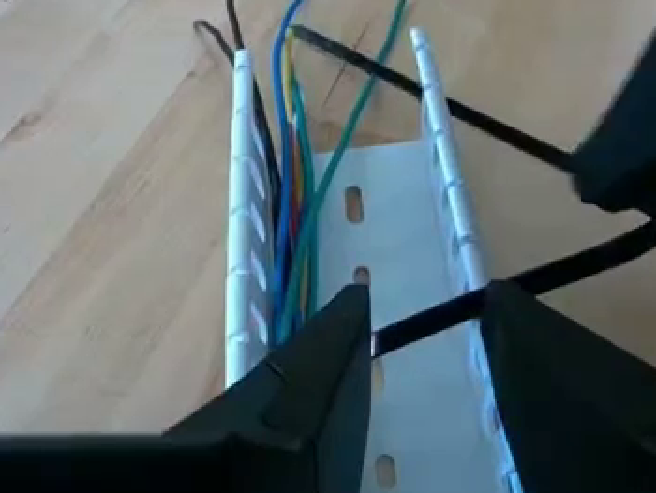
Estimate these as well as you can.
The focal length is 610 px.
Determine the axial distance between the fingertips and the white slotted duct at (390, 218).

Around 7.9cm to go.

